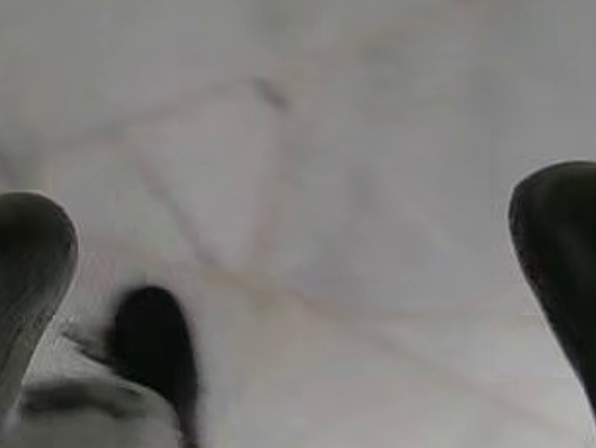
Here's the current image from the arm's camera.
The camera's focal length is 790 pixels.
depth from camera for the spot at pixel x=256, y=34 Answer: Approx. 65.7 centimeters.
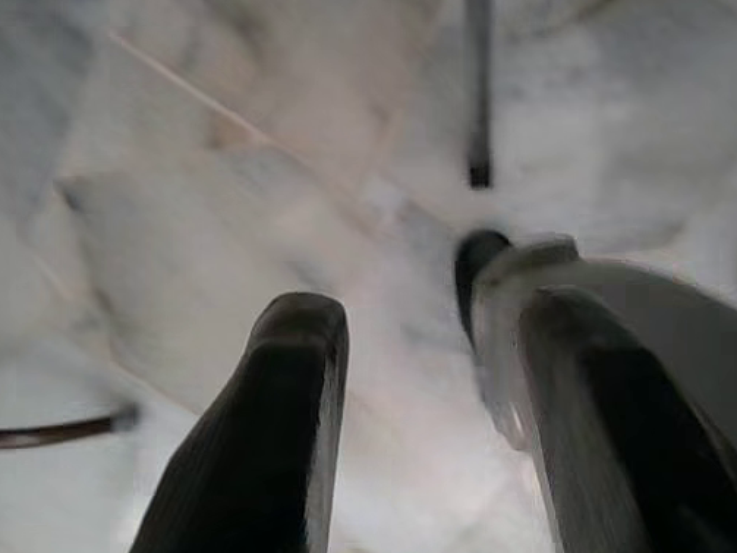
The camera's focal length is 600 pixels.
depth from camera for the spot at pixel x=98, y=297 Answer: Approx. 67.4 centimeters.
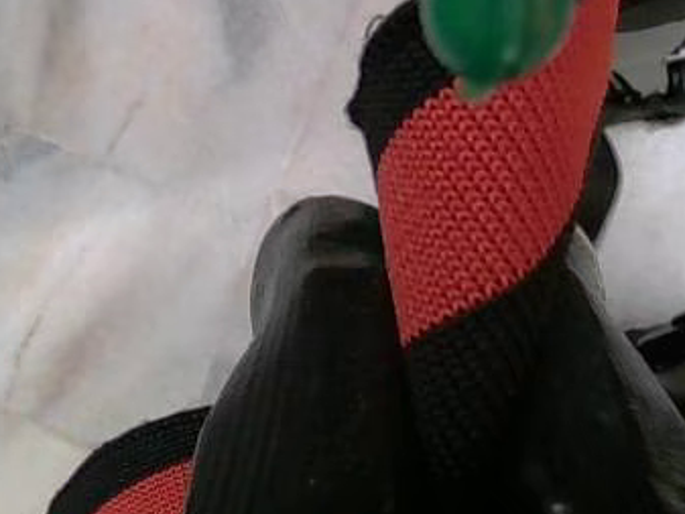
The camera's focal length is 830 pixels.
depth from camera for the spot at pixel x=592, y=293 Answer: Approx. 6.7 centimeters.
